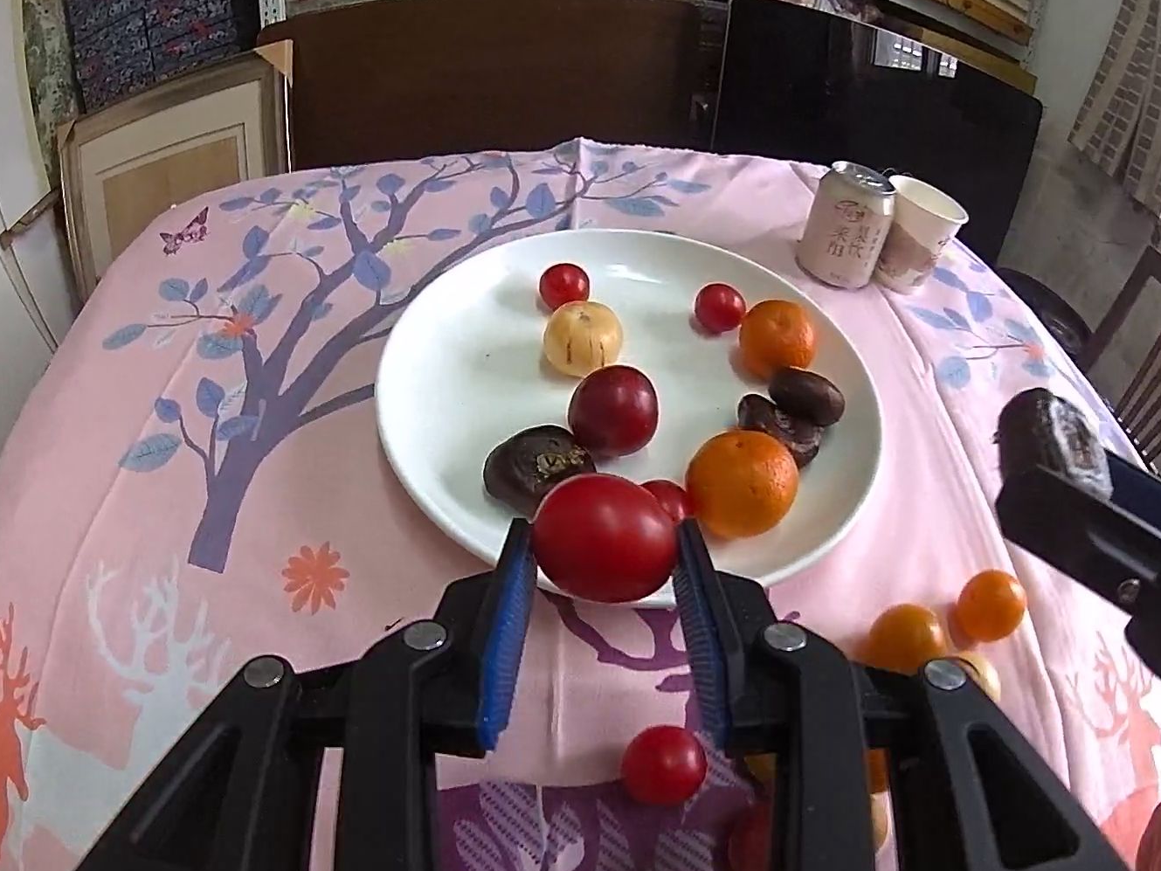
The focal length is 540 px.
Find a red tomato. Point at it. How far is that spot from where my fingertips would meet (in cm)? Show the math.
Where the fingertips would meet: pixel (601, 543), depth ≈ 13.1 cm
Red tomato: pixel (602, 539), depth ≈ 10.6 cm
Ahead = object depth - fingertip depth = 10.6 - 13.1 = -2.5 cm
Right of the fingertips ≈ 0.0 cm
Down from the fingertips ≈ -0.7 cm
Straight-line distance = √(ahead² + right² + down²) = √((-2.5)² + 0.0² + (-0.7)²) = 2.6 cm
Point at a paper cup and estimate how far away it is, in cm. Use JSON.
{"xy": [927, 220], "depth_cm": 34.3}
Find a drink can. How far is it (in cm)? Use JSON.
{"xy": [854, 204], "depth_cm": 34.3}
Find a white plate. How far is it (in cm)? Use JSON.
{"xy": [461, 374], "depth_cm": 28.0}
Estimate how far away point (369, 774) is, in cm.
4.9
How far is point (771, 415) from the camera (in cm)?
24.7
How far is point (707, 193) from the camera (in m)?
0.476
